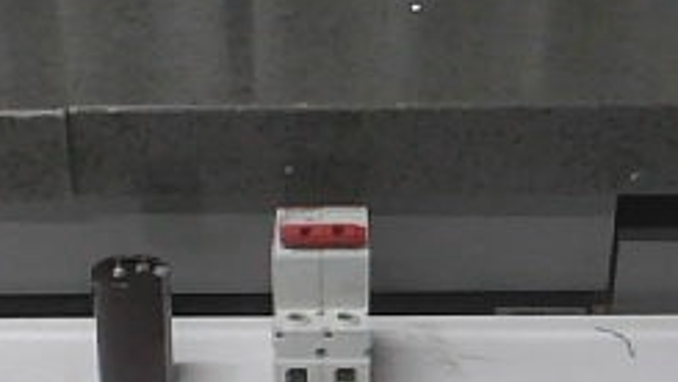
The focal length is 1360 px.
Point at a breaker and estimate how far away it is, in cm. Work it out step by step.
Location: (316, 244)
Opposite edges: (276, 319), (370, 317)
Size in pixels = √((370 − 276)² + (319 − 317)²) = 94 px
Actual size ≈ 3.4 cm
Depth = focal length × actual size / size in pixels = 1360 × 3.4 / 94 = 49.2 cm
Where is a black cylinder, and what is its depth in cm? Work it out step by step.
Location: (134, 286)
Opposite edges: (99, 330), (171, 328)
Size in pixels = √((171 − 99)² + (330 − 328)²) = 72 px
Actual size ≈ 2.7 cm
Depth = focal length × actual size / size in pixels = 1360 × 2.7 / 72 = 51.0 cm
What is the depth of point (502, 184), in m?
0.555
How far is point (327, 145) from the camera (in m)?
0.554
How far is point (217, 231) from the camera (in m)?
0.586
